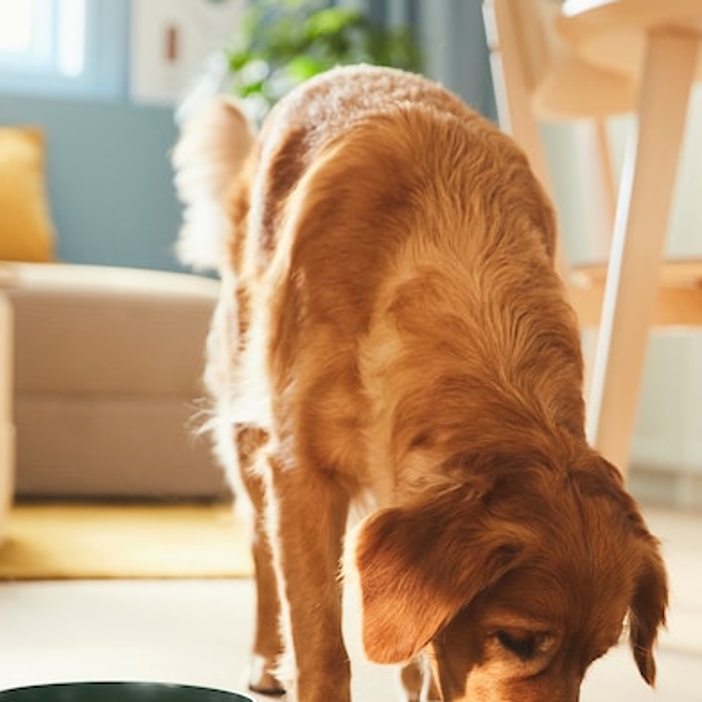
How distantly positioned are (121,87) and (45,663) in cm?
413

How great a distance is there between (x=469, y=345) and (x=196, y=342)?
3314 millimetres

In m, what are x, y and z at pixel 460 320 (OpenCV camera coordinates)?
(0.11, -0.03, 1.64)

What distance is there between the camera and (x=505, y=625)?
4.71ft

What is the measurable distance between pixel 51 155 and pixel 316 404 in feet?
14.6

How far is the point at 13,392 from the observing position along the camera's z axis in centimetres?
464

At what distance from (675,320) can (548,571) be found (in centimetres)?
148

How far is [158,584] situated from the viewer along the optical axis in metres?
3.24

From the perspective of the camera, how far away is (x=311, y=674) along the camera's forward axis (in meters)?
1.73

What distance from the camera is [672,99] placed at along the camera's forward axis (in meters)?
2.53

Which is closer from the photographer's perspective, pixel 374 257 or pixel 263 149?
pixel 374 257

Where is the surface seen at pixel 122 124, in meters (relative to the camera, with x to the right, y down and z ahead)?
(-0.81, -0.80, 6.07)

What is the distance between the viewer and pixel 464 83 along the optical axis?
6.32 metres

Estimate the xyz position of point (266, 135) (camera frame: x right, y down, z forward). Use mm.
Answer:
(-106, -270, 2144)

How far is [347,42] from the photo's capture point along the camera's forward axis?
5.74m

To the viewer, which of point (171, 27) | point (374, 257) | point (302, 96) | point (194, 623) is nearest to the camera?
point (374, 257)

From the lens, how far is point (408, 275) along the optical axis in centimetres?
170

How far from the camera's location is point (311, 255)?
1.78m

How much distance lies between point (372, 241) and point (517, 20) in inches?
48.1

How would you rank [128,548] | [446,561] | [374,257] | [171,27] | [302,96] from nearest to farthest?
[446,561] → [374,257] → [302,96] → [128,548] → [171,27]

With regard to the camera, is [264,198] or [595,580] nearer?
[595,580]

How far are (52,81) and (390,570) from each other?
195 inches

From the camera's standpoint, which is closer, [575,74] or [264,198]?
[264,198]
